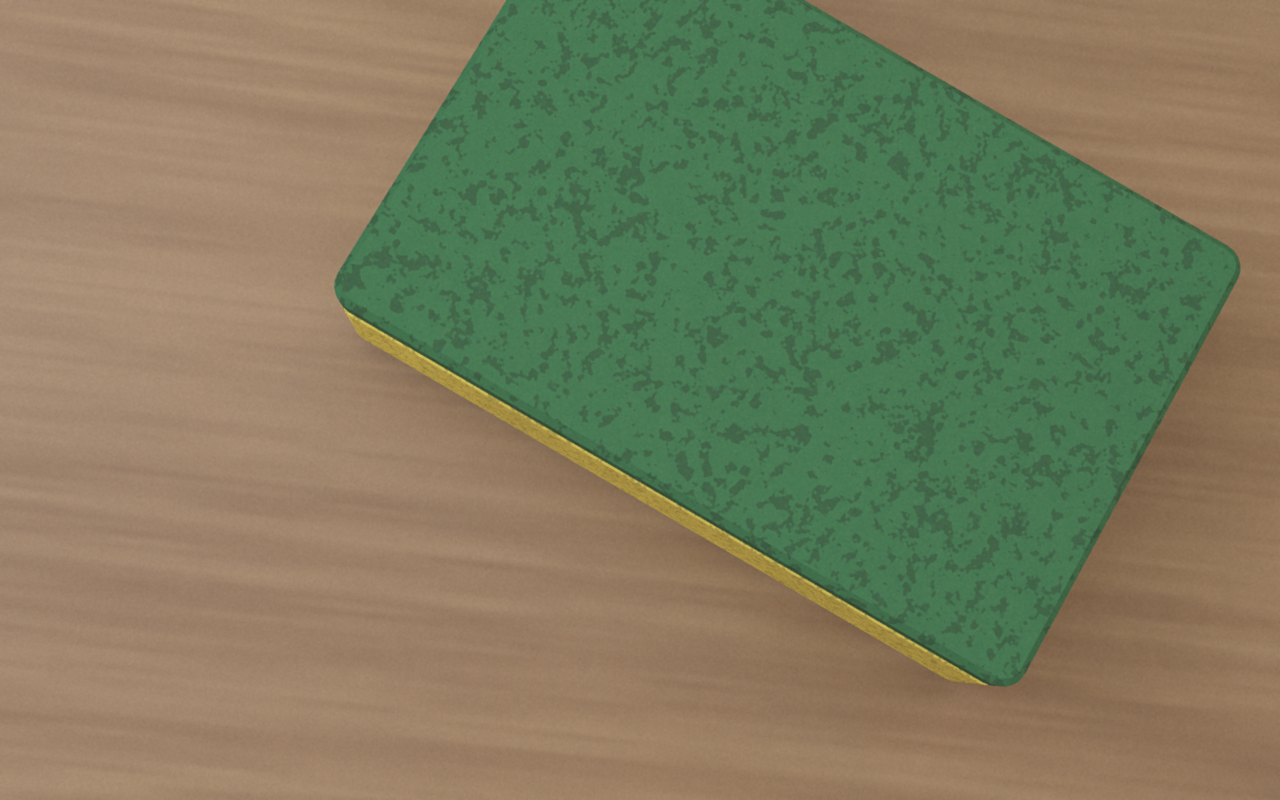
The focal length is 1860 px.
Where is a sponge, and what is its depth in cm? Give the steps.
Pixel: (795, 305)
Opposite edges: (449, 92), (1126, 485)
Apparent span = sqrt((1126 - 449)**2 + (485 - 92)**2) = 783 px
Physical span ~ 9.9 cm
Depth = focal length * physical span / apparent span = 1860 * 9.9 / 783 = 23.5 cm
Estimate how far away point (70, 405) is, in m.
0.257
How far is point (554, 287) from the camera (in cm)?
23.4
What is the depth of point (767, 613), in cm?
25.9
